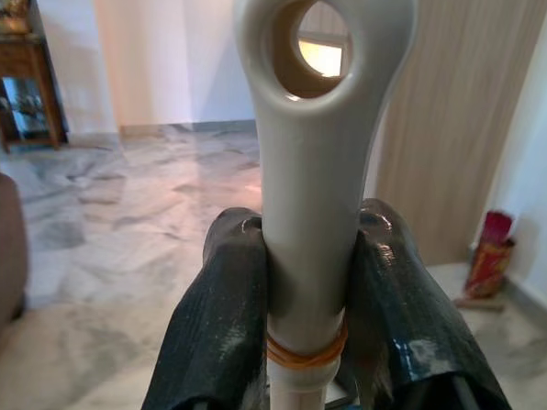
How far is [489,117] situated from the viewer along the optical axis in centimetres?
110.1

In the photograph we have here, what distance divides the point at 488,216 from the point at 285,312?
4.049 ft

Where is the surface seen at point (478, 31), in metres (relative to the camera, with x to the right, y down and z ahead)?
(0.544, -0.460, 0.978)

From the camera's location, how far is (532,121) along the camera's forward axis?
107.5 cm

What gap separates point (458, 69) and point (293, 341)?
1125 millimetres

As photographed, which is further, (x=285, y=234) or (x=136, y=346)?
(x=136, y=346)

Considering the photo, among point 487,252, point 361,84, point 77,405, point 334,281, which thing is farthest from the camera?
point 487,252

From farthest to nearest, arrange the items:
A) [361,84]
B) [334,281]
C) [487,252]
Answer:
[487,252], [334,281], [361,84]

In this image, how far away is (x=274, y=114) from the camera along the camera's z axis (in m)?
0.06

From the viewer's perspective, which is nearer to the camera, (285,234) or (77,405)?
(285,234)

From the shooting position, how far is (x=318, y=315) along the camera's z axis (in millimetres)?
86

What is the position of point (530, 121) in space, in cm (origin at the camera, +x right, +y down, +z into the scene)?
(75.6, -24.6, 108.5)

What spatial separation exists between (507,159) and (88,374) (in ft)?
4.50

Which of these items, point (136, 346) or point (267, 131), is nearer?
point (267, 131)

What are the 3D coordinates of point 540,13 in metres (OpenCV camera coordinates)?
(0.714, -0.514, 0.990)

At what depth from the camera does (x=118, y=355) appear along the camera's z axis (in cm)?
101.7

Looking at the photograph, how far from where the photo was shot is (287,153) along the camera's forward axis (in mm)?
66

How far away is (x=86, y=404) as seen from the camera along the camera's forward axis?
2.963 feet

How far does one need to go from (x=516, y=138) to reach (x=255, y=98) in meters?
1.32

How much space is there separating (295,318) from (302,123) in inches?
1.86

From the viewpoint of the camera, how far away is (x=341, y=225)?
7.3cm

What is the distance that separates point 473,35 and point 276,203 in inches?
44.98

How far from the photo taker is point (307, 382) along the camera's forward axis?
99 mm
